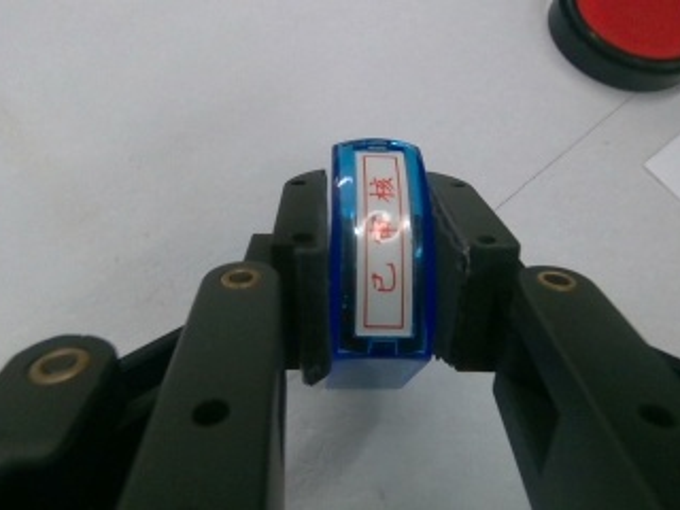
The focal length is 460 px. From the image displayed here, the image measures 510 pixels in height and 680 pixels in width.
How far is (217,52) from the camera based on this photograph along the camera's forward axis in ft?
0.62

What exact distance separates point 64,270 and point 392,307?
0.12 metres

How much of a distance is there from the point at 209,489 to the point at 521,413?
54 millimetres

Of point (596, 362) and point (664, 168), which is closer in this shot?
point (596, 362)

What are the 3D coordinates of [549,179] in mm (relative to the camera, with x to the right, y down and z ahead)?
(81, -29, 177)

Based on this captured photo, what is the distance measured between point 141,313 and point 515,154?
5.84 inches

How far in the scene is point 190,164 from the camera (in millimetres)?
170

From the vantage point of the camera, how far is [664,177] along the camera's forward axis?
18.0cm

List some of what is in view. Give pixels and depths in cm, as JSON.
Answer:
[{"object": "blue stamp", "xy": [379, 264], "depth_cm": 9.9}]

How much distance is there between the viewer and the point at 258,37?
0.639 ft

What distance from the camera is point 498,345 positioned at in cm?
8.9

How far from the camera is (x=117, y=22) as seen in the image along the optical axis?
0.19 metres

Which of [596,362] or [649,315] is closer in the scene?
[596,362]

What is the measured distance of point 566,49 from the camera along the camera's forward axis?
19.9cm

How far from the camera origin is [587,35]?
19.0 cm

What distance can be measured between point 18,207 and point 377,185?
0.433 feet

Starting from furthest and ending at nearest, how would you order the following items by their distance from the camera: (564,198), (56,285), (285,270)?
1. (564,198)
2. (56,285)
3. (285,270)

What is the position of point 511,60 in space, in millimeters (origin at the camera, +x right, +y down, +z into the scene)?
(74, -84, 199)
